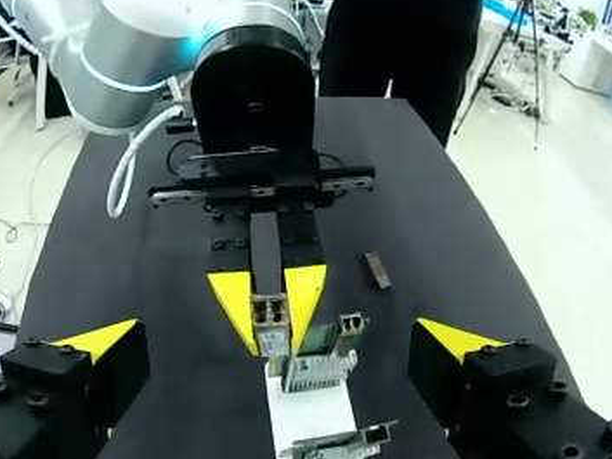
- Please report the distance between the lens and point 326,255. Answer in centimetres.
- I'd estimate 46.9cm.
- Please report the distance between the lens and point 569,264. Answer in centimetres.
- Around 151.6cm.
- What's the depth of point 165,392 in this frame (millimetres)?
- The camera is 329mm from point 165,392.
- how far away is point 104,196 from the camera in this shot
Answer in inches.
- 19.8in or so.
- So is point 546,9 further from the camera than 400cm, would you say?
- No.
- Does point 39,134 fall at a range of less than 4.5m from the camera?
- Yes.
